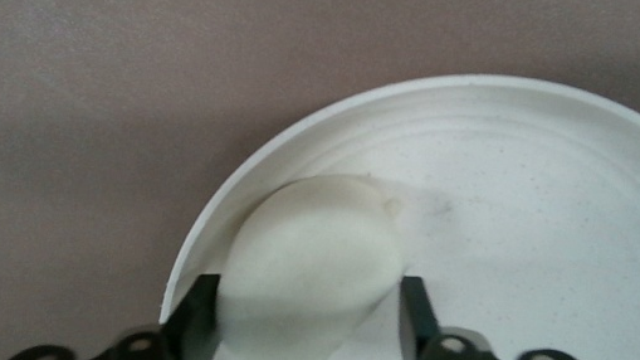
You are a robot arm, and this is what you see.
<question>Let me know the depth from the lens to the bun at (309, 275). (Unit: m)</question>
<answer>0.139 meters</answer>
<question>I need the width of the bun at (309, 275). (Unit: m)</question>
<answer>0.046 meters</answer>
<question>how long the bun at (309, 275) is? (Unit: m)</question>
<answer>0.065 meters</answer>
